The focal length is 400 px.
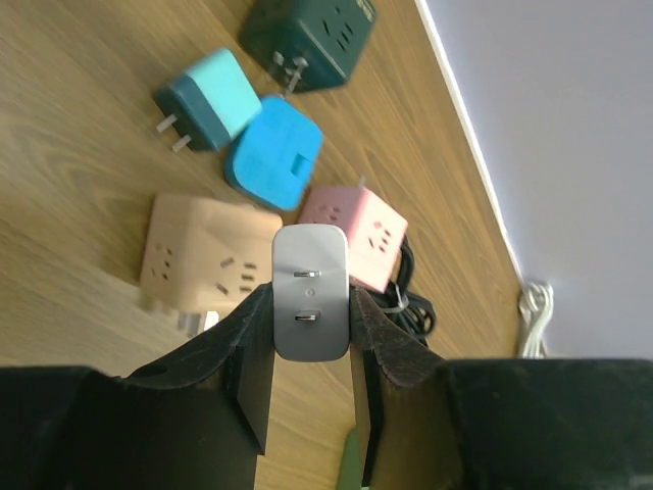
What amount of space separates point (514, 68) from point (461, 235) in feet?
0.642

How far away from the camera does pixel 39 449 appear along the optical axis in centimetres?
3.1

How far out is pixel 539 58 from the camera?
374 mm

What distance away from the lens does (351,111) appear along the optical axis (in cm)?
33.0

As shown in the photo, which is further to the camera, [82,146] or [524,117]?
[524,117]

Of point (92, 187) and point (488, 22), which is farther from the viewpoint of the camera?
point (488, 22)

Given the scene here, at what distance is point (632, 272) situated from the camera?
1.819ft

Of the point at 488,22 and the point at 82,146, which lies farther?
the point at 488,22

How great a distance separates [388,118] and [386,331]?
0.997 ft

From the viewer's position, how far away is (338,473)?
39.7 centimetres

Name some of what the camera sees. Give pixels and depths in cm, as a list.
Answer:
- white plug (310, 265): 13.4 cm

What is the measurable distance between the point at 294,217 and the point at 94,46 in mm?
156

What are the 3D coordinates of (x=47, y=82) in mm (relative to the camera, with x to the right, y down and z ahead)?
(-131, -78, 183)

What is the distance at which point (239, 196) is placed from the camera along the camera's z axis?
267 mm

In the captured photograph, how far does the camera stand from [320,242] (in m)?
0.134

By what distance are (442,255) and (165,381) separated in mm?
444

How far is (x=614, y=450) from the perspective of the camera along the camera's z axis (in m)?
0.030

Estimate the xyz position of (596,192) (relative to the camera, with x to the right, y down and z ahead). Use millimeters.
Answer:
(319, -70, 472)
